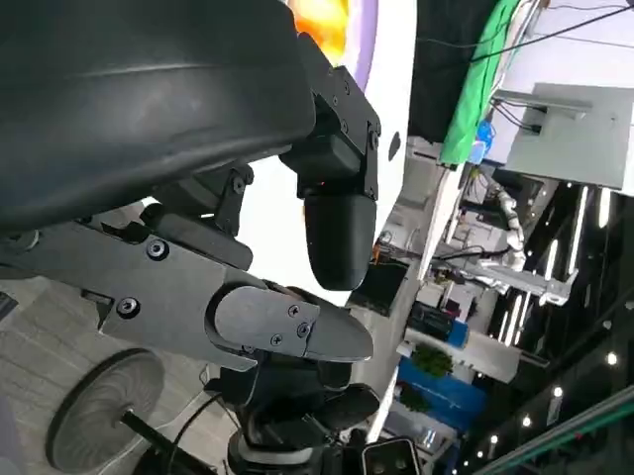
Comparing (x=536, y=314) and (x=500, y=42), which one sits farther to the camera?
(x=536, y=314)

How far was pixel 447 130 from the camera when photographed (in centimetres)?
97.6

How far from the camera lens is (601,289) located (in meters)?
3.68

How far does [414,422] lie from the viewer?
15.368ft

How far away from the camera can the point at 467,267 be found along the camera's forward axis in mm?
2304

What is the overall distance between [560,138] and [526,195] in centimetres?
112.6

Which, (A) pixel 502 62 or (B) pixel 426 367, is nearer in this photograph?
(A) pixel 502 62

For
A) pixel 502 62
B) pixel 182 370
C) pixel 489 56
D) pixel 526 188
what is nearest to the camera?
pixel 489 56

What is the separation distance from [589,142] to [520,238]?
0.90 meters

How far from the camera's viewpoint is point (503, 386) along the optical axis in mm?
4425

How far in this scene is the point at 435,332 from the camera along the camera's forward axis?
476.4 cm

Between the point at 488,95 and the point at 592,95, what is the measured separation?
0.60m

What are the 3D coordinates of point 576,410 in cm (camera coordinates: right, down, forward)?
(221.8, 150.5, 336.9)

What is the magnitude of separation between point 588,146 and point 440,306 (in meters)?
3.88

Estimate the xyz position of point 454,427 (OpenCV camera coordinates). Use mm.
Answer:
(1547, 2216, 4539)

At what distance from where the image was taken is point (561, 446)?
3.38 metres

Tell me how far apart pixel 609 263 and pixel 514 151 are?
3170 millimetres

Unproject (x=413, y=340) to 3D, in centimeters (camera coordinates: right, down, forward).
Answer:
(113.3, 127.1, 484.0)

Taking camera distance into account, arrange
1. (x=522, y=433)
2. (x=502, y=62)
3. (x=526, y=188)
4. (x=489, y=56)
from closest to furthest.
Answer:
(x=489, y=56), (x=502, y=62), (x=526, y=188), (x=522, y=433)

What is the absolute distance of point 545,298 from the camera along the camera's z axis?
6.962 feet

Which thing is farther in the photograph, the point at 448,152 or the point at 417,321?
the point at 417,321

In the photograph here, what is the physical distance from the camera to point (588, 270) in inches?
155.98

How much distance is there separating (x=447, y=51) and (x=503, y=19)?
0.421 feet
